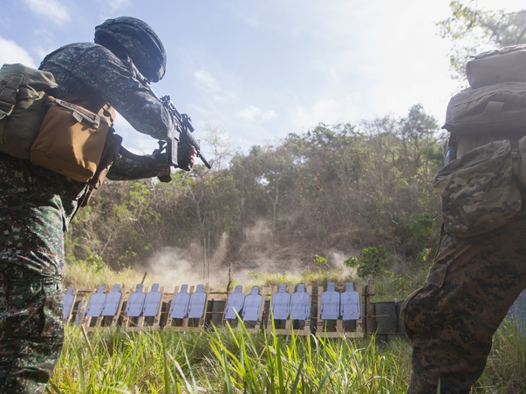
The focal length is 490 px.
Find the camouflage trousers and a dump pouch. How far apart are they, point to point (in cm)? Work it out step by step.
Camouflage trousers: at (11, 301), depth: about 138.1 cm
Dump pouch: at (479, 190), depth: about 135.6 cm
Gap across the image: about 133.7 cm
Depth gap = 138.1 - 135.6 = 2.5 cm
Straight-line distance = sqrt(gap across the image^2 + depth gap^2) = sqrt(133.7^2 + 2.5^2) = 133.7 cm
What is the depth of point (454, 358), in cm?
135.0
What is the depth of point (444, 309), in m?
1.369
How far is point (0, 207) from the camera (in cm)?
145.6
